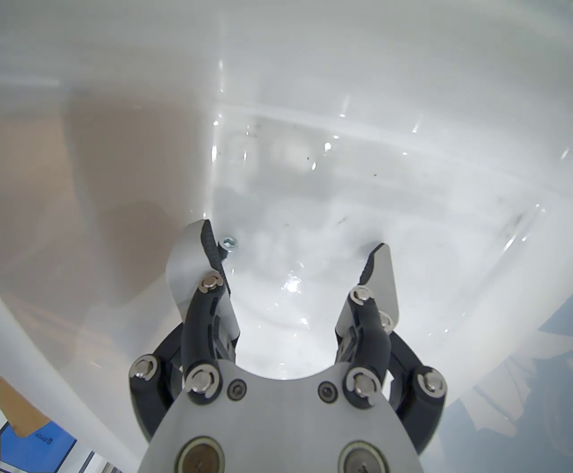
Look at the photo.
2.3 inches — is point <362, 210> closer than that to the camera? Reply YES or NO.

NO

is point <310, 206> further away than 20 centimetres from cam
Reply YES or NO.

NO

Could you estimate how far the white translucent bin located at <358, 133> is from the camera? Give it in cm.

Looks like 9 centimetres.

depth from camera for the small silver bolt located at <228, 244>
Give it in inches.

Estimated at 5 inches.

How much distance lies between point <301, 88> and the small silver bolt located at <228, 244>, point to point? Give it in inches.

4 inches

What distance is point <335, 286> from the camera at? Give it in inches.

Roughly 6 inches from the viewpoint.

